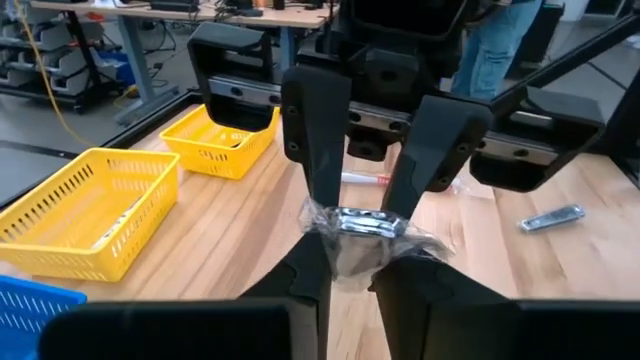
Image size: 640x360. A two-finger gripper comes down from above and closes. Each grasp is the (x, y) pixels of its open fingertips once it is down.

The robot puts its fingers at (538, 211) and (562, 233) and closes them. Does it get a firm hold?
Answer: Yes

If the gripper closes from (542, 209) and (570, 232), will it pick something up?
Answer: Yes

